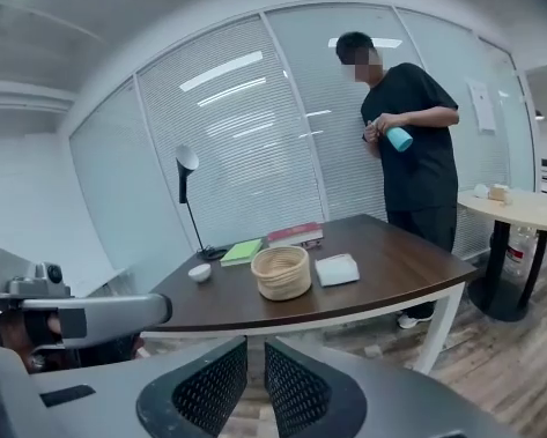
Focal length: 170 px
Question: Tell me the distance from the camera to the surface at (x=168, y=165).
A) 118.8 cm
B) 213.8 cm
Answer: A) 118.8 cm

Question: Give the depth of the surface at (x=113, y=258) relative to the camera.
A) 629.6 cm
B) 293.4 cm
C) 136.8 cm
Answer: C) 136.8 cm

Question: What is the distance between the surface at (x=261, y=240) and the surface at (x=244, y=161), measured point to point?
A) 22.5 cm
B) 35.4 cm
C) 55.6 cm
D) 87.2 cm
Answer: C) 55.6 cm

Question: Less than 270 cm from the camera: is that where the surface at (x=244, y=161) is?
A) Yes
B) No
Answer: A) Yes

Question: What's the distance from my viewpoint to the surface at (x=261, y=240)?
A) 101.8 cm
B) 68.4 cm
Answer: A) 101.8 cm

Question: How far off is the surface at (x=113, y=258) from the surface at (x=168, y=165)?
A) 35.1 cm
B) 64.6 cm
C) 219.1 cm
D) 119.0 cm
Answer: D) 119.0 cm

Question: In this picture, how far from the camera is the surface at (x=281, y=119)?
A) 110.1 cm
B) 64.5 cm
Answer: A) 110.1 cm

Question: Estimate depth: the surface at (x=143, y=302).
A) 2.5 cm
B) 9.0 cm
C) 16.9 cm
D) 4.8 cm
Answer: B) 9.0 cm

